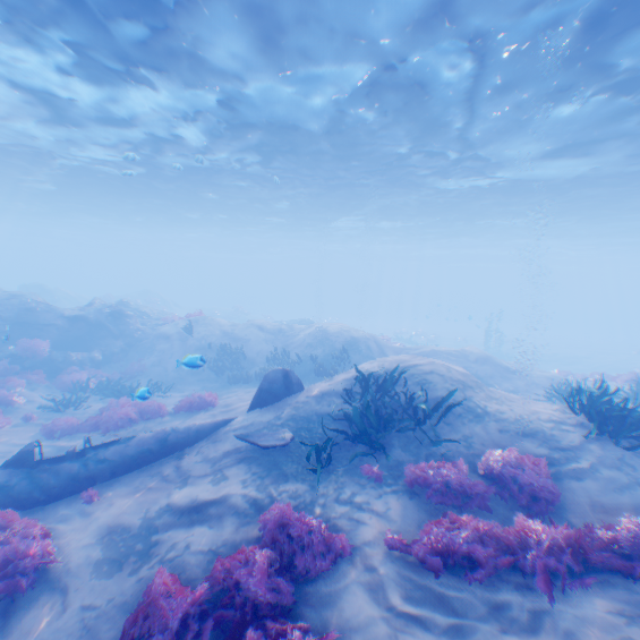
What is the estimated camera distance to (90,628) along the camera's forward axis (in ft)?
17.0

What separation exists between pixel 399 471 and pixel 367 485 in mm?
814

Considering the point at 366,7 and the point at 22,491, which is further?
the point at 366,7

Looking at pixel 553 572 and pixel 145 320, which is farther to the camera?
pixel 145 320

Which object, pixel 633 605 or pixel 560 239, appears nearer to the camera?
pixel 633 605

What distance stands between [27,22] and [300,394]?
45.0 ft

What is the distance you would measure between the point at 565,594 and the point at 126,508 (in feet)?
24.9

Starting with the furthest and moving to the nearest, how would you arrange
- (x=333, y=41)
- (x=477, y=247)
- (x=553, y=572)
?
1. (x=477, y=247)
2. (x=333, y=41)
3. (x=553, y=572)

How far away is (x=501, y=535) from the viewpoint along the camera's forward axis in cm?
552

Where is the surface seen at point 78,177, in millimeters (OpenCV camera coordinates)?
(-18067, -10660, 26197)

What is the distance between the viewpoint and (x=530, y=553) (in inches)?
204

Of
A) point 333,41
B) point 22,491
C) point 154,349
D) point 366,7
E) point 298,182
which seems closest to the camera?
point 22,491

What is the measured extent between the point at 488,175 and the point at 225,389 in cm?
1983

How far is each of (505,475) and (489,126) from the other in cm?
1524

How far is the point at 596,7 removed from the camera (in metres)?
9.51

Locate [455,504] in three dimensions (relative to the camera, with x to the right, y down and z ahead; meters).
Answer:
(2.40, 3.28, 6.58)

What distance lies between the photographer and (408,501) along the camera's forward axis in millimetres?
6625

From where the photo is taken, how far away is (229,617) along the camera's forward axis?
4775 millimetres

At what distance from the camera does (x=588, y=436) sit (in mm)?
8051

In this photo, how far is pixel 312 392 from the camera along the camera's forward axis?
10.6 m

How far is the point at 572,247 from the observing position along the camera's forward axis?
5102 cm

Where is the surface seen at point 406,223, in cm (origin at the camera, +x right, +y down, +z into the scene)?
(906, -1025, 3902)

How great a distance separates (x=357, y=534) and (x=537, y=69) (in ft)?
48.1
